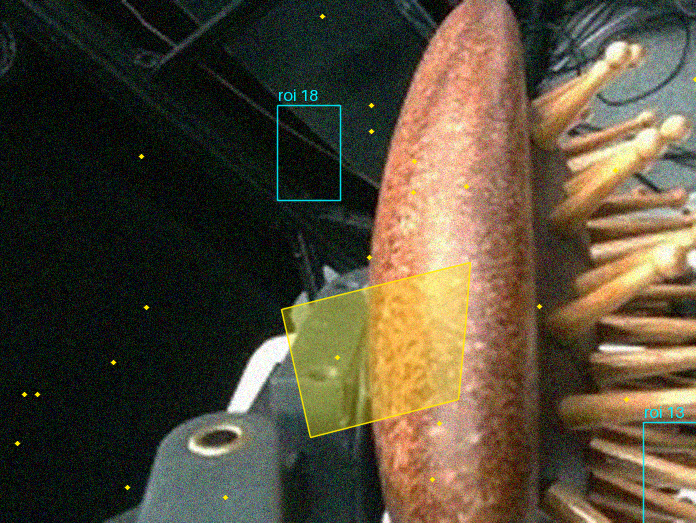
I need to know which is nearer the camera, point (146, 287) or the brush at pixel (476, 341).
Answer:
the brush at pixel (476, 341)
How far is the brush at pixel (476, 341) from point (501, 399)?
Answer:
0.6 centimetres
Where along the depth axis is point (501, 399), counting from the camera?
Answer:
6.2 centimetres
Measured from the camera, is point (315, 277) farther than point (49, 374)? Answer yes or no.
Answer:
yes
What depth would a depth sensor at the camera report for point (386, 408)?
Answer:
6.7 centimetres
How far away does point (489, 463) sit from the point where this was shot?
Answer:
6.1 centimetres
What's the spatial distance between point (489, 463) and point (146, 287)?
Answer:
149.3 centimetres
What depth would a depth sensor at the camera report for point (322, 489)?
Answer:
7.9 centimetres
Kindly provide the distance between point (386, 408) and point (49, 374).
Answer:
137.9 centimetres
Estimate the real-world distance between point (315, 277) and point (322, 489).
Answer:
155.9 centimetres
